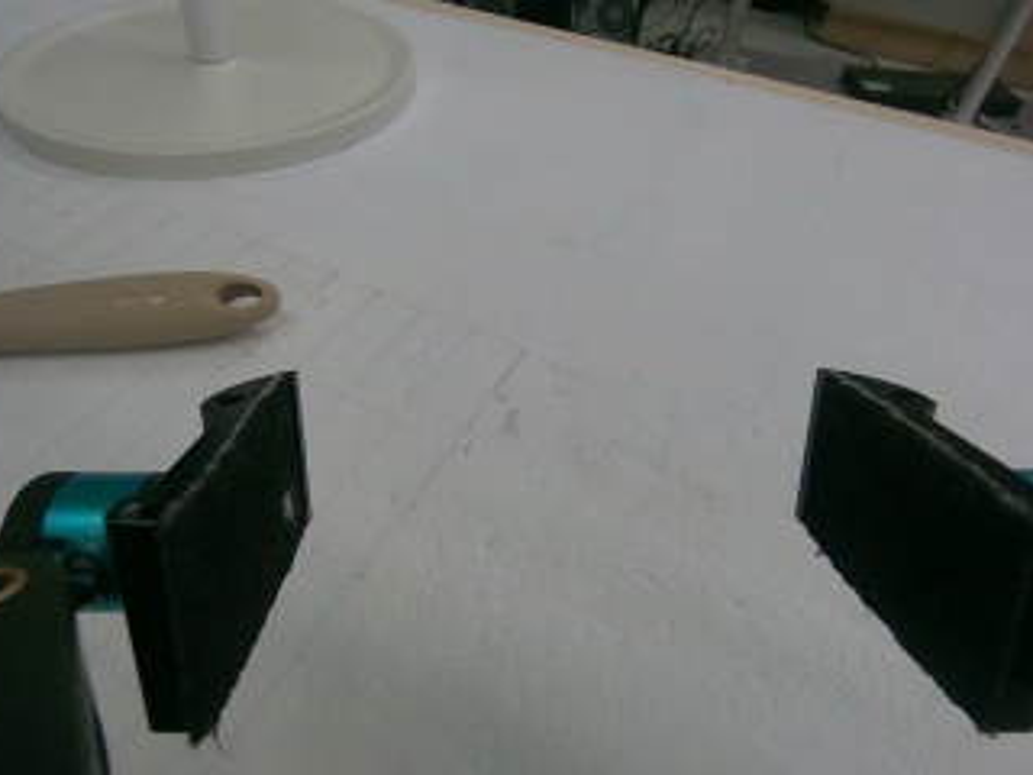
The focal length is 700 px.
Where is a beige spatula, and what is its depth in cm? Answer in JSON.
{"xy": [169, 308], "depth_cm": 21.3}
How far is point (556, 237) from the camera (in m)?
0.279
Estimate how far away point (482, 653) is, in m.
0.160
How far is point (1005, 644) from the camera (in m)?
0.067
